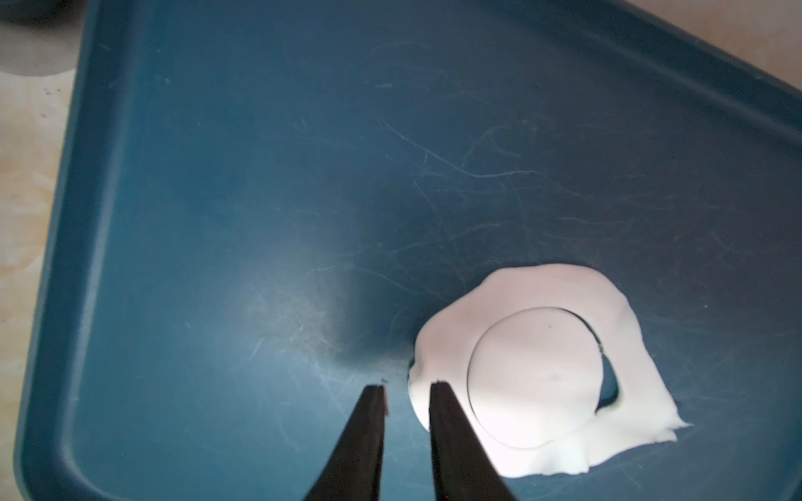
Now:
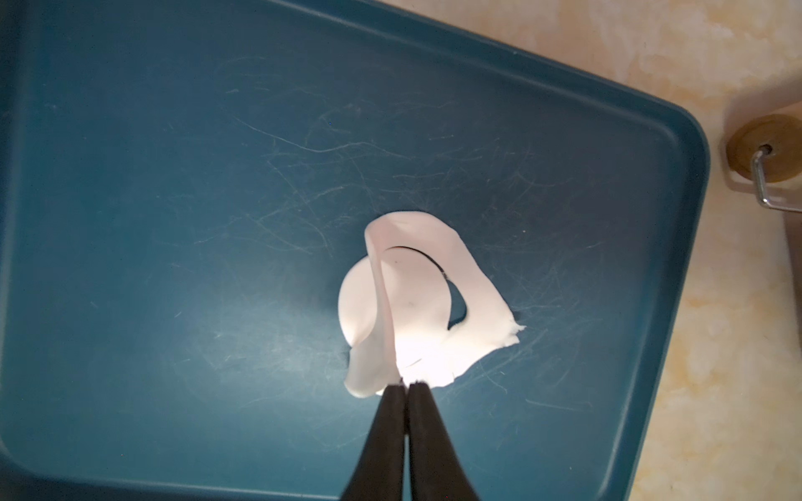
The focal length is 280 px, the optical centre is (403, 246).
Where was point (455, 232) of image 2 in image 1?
[624, 297]
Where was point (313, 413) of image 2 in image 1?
[417, 481]
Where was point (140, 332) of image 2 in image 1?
[238, 366]
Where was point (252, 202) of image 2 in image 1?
[387, 229]
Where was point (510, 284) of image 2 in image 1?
[673, 367]
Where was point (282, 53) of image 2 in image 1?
[452, 41]
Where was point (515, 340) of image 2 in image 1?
[671, 436]
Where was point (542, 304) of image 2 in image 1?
[705, 395]
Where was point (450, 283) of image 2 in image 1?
[605, 358]
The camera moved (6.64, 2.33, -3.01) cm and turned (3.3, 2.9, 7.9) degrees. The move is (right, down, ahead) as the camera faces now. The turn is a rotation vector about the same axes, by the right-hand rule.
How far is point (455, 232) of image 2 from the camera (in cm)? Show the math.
In image 1: (624, 297)
Lens distortion: small
With the camera's turn undone = (624, 297) rotated by (-3.3, -2.9, -7.9) degrees = (609, 282)
Parallax in x = 609 − 455 = 154 px
Pixels from centre = 609 − 403 = 206 px
Depth = (focal length × move right − pixels from centre × move ahead) / parallax = (280 × 6.64 − 206 × (-3.01)) / 154 = (1859.2 − (-620.06)) / 154 = 2479.26 / 154 = 16.1 cm
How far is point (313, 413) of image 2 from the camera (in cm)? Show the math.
In image 1: (417, 481)
Lens distortion: small, but non-square pixels can throw off triangulation
Estimated depth ≈ 15.9 cm
